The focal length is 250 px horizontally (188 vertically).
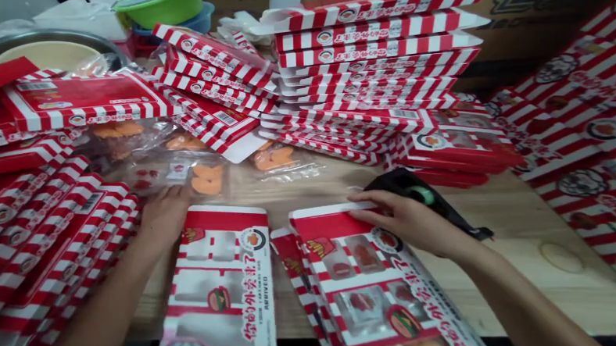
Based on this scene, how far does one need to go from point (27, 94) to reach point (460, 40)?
0.544 m

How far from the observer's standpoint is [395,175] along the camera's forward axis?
460mm

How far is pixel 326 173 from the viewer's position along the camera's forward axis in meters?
0.515

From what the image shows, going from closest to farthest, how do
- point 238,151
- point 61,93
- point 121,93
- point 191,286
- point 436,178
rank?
point 61,93 → point 121,93 → point 191,286 → point 238,151 → point 436,178

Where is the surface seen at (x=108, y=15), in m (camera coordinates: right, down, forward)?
(-0.584, -0.624, 0.502)

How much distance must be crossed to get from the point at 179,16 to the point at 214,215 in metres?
0.771

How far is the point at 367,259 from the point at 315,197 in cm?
14.9

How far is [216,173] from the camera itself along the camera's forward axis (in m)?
0.447

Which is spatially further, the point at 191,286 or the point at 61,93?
the point at 191,286

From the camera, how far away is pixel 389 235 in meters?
0.379

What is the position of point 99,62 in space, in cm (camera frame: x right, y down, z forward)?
(-51.7, -36.2, 45.2)

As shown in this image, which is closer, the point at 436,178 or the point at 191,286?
the point at 191,286

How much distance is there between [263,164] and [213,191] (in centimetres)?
11.8

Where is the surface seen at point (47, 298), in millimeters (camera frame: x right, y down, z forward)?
(-259, 172, 228)

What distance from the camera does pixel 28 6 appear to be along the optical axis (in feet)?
2.904

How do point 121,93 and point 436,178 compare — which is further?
point 436,178

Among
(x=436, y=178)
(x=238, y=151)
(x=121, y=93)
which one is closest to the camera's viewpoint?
(x=121, y=93)

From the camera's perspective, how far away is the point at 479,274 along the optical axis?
1.036ft

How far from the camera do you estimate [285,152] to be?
1.649 ft

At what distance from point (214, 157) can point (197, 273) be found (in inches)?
9.30

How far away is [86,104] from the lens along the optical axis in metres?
0.242

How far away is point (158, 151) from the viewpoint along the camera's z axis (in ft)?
1.411

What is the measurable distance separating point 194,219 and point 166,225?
7.2 cm
